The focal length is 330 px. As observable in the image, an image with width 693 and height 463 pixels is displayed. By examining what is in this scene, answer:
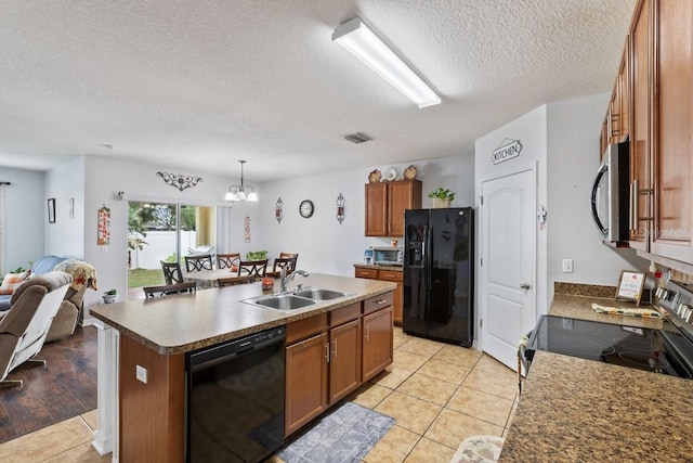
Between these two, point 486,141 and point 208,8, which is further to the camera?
point 486,141

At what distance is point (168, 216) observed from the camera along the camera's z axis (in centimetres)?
593

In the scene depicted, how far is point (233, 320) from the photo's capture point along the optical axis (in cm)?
197

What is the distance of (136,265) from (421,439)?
5.38 meters

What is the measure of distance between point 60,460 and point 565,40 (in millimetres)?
4026

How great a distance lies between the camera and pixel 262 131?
12.1ft

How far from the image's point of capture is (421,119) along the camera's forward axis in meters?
3.28

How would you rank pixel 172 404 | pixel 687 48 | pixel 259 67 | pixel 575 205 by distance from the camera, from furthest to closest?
1. pixel 575 205
2. pixel 259 67
3. pixel 172 404
4. pixel 687 48

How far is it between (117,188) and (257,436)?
4828mm

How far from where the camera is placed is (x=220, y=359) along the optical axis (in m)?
1.70

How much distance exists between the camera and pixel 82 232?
4809 millimetres

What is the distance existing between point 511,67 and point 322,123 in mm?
1798

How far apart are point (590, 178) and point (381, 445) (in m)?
2.61

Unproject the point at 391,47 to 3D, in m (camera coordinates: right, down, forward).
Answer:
(0.28, -1.13, 2.00)

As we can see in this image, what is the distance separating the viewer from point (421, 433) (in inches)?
91.4

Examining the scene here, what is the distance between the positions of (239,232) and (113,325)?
17.1ft

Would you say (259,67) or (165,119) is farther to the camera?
(165,119)

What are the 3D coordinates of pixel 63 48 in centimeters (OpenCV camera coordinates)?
(-174, -113, 201)

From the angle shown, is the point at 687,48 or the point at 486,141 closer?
the point at 687,48

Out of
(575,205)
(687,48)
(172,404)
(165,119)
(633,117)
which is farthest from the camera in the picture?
(165,119)

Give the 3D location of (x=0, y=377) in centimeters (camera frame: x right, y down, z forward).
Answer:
(-286, 121, 269)

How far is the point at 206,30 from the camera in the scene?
1835 millimetres

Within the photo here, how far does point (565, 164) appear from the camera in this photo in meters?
2.78
